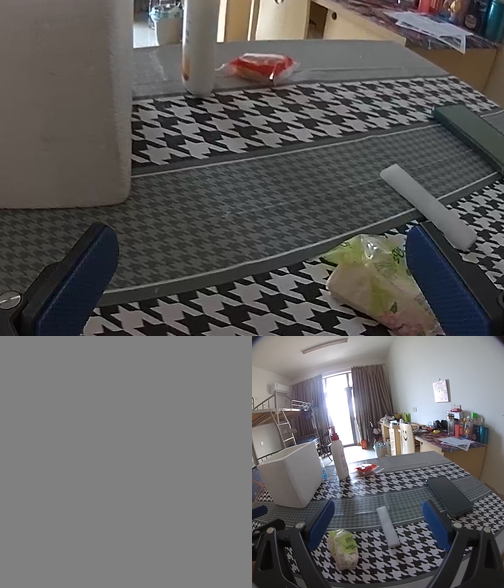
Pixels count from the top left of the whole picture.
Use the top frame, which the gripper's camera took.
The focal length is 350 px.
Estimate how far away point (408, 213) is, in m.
0.274
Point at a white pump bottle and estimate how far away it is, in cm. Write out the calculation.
Pixel: (200, 30)
Opposite edges: (184, 6), (219, 8)
Apparent span = √((219 - 184)² + (8 - 6)²) = 35 px
Physical span ≈ 3.7 cm
Distance = focal length × physical span / apparent span = 350 × 3.7 / 35 = 37.0 cm
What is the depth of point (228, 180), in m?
0.287
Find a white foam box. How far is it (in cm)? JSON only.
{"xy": [33, 81], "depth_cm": 17.2}
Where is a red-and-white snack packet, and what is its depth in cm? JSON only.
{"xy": [262, 66], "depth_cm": 44.1}
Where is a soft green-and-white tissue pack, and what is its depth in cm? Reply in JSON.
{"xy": [378, 288], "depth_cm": 18.9}
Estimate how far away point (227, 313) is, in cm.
18.5
